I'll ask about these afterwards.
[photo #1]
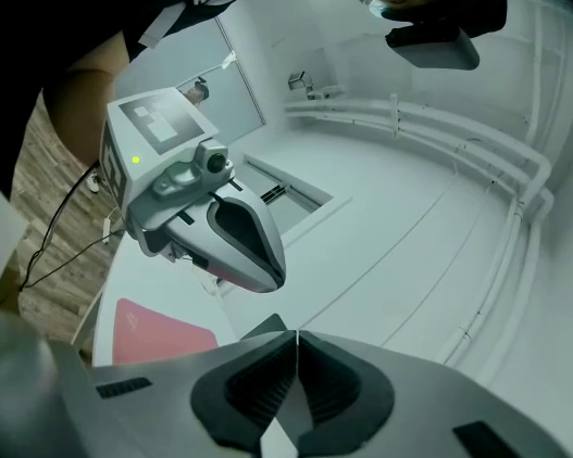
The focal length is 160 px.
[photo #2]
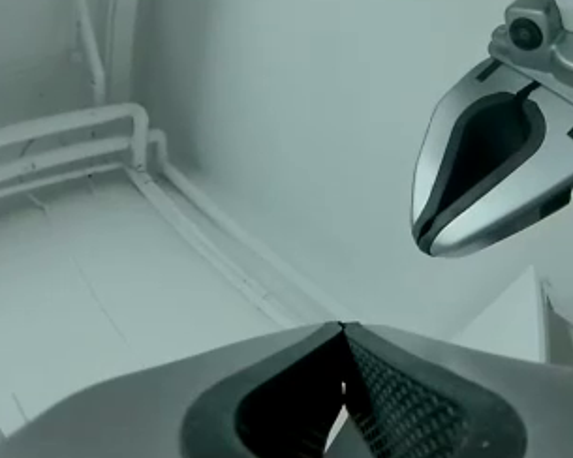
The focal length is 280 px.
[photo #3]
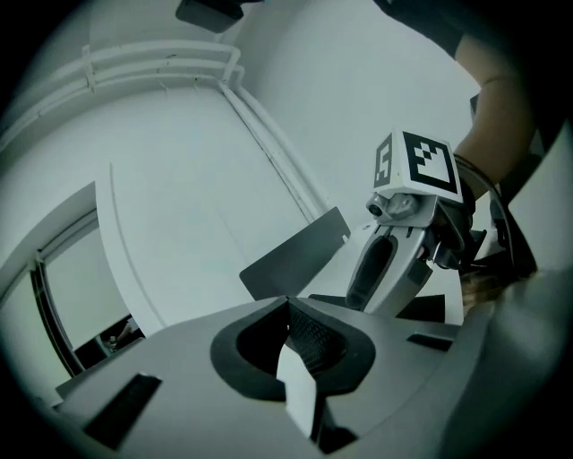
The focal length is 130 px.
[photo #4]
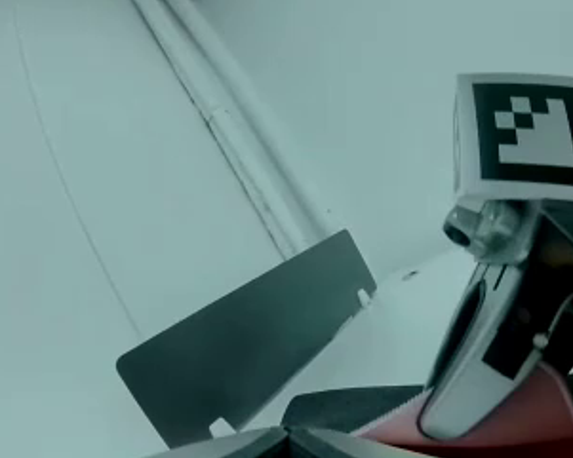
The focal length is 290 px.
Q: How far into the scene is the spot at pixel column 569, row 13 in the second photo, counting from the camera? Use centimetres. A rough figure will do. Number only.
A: 7
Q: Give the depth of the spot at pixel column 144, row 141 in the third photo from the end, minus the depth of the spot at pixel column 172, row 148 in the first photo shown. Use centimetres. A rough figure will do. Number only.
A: 147
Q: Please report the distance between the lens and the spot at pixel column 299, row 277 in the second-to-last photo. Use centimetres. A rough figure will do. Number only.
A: 64
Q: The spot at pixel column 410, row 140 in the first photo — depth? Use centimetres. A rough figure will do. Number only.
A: 140
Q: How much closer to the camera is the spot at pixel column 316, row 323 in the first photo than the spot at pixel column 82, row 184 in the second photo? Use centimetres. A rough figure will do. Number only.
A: 79
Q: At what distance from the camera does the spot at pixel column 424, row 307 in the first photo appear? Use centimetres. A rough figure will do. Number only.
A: 54
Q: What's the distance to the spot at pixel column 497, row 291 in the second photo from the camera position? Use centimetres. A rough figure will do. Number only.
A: 94
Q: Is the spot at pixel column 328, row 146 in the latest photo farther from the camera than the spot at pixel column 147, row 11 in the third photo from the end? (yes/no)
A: no
